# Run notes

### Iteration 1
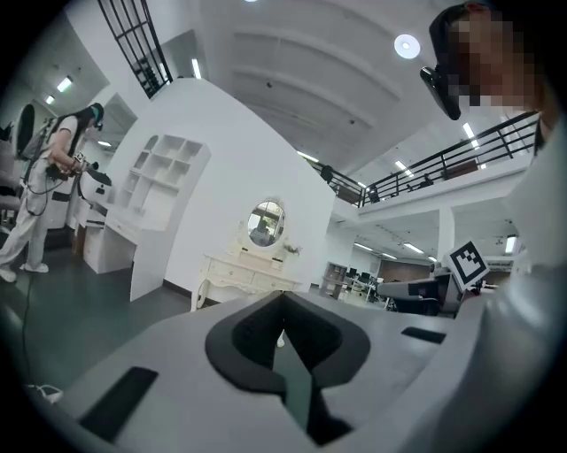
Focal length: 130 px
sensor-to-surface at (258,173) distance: 169 centimetres.
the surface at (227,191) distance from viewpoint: 160 centimetres.

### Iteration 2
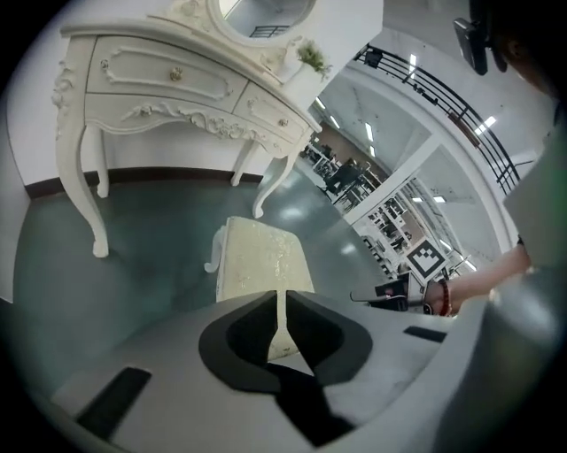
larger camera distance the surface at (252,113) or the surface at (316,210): The surface at (316,210).
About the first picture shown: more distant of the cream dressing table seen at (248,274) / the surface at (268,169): The surface at (268,169).
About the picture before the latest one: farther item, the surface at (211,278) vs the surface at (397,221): The surface at (397,221).
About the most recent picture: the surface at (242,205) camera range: 104 centimetres.
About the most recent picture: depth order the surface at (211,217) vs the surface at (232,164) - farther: The surface at (232,164).
